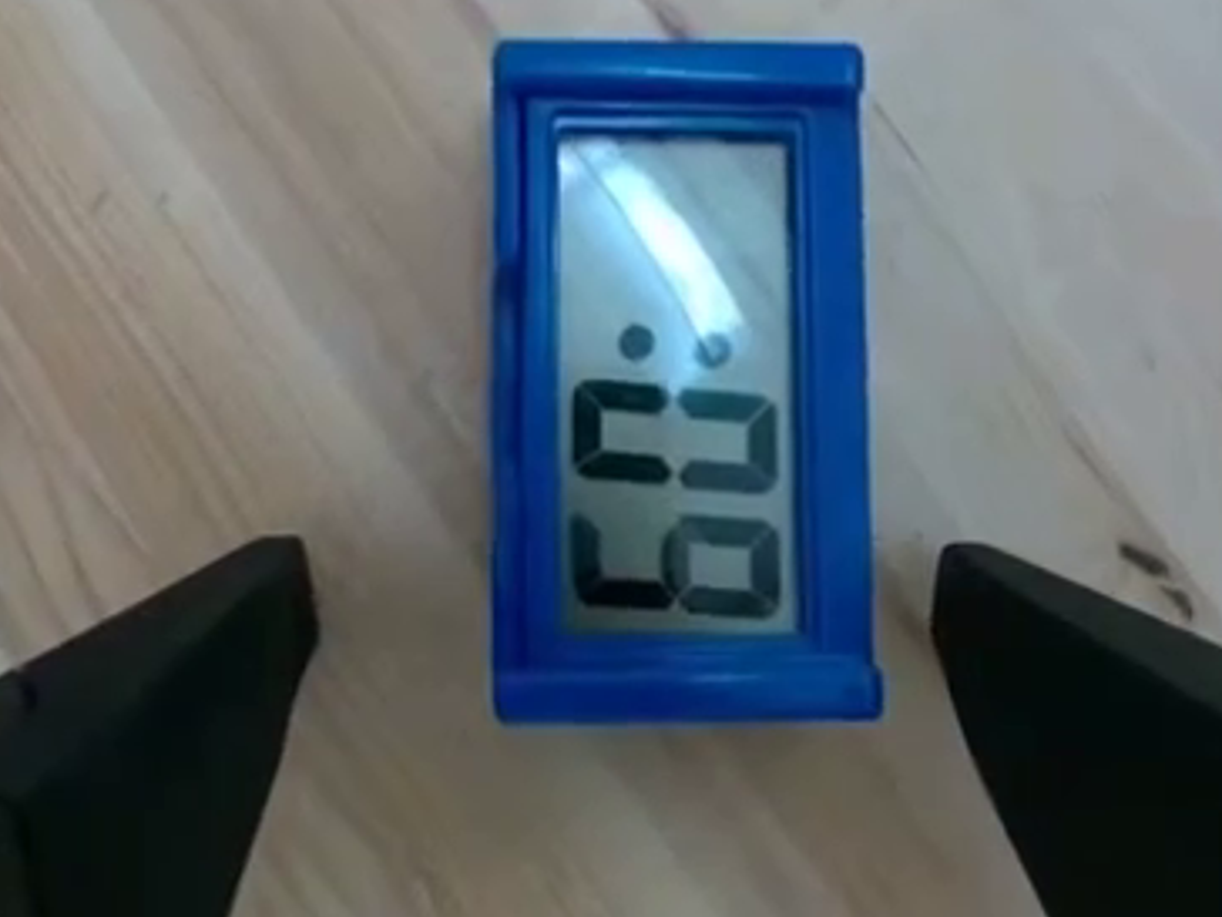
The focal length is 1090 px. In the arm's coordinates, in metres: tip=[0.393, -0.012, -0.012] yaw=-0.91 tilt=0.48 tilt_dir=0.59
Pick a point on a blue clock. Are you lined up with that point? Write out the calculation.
Blue clock: at (679, 377)
Going straight down, the gripper lands at: (626, 587)
Offset right in the picture ≈ 0.002 m
Offset up in the picture ≈ 0.017 m
Picture right, in the arm's axes = (cos(yaw), sin(yaw)) = (cos(-0.91), sin(-0.91)) = (0.614, -0.790)
Picture up, in the arm's axes = (-sin(yaw), cos(yaw)) = (0.790, 0.614)
Move = offset right × picture right + offset up × picture up = 0.002 × (0.614, -0.790) + 0.017 × (0.790, 0.614) = (0.015, 0.009) m
New position = tip + move = (0.393, -0.012) + (0.015, 0.009) = (0.408, -0.003) m
Distance to move = √(0.015² + 0.009²) = 0.017 m
Lined up (within 0.02 m)? 0.017 < 0.02, so yes
